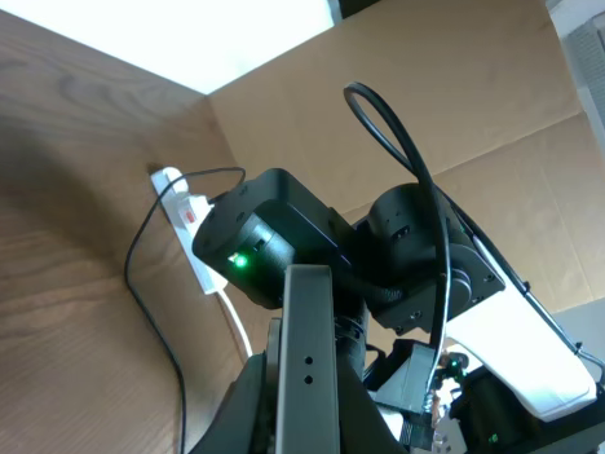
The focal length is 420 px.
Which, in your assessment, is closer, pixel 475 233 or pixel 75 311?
pixel 475 233

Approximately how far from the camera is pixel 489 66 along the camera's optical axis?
90.6 centimetres

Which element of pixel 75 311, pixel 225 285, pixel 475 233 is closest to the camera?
pixel 475 233

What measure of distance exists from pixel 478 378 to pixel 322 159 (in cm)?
69.5

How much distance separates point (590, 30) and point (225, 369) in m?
3.374

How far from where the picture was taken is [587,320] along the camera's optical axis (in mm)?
3190

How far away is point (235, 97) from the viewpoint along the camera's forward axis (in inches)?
41.04

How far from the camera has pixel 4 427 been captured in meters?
0.310

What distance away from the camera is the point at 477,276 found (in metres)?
0.250

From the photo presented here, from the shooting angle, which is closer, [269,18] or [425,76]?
[269,18]

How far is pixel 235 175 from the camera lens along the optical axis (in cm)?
103.9

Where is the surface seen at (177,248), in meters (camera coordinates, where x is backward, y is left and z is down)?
(-0.645, 0.190, 0.034)

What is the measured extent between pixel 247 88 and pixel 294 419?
1043 millimetres

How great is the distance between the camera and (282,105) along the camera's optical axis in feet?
3.341

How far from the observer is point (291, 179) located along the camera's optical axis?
25.5 centimetres

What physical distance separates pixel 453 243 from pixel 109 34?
2.063ft

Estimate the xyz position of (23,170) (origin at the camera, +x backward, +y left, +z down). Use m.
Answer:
(-0.426, 0.281, -0.057)

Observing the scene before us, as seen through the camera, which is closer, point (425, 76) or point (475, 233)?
point (475, 233)

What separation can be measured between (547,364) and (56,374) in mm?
404

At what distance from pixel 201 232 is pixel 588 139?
950 mm

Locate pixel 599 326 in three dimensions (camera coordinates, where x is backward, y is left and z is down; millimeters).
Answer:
(-3177, -2300, 771)

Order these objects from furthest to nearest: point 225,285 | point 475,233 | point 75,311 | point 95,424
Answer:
point 225,285 > point 75,311 > point 95,424 > point 475,233

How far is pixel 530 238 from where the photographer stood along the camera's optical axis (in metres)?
0.943
